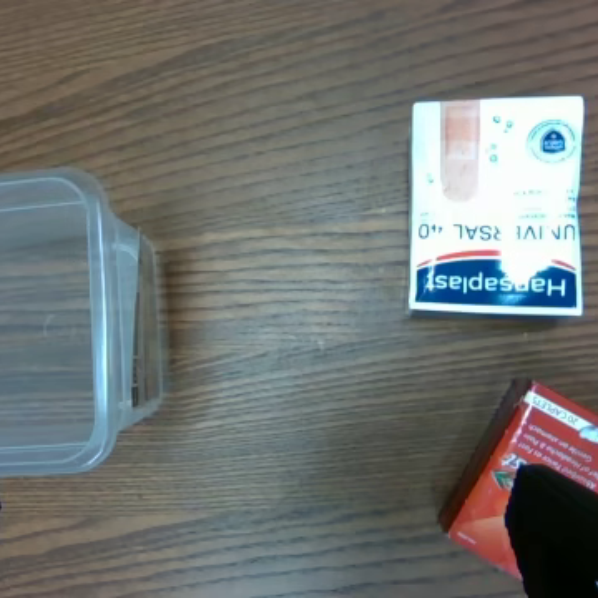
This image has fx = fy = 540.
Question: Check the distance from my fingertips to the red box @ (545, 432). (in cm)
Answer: roughly 21.4 cm

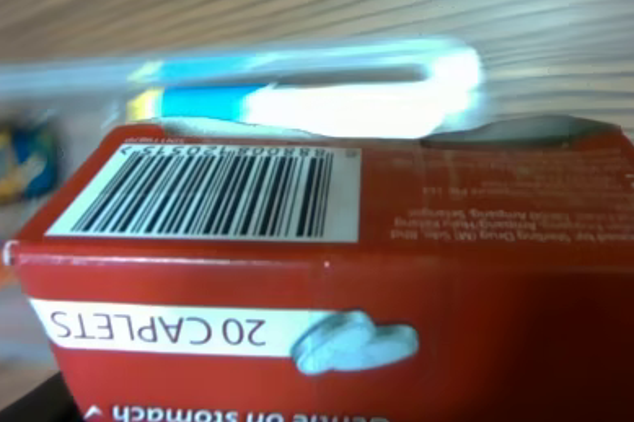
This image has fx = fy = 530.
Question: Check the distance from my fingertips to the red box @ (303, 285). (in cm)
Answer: roughly 4.9 cm

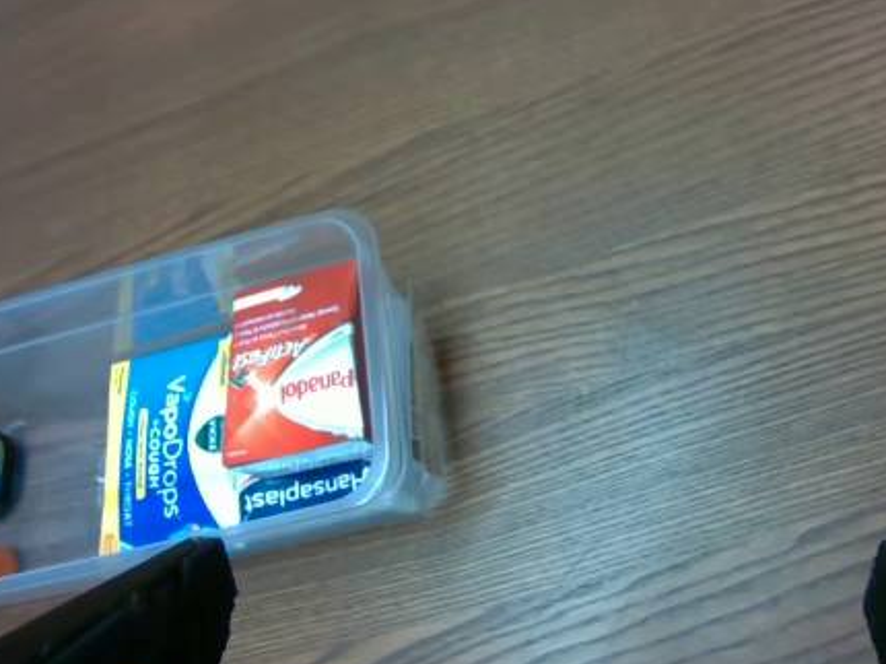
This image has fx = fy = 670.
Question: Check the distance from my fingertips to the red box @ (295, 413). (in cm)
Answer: roughly 22.4 cm

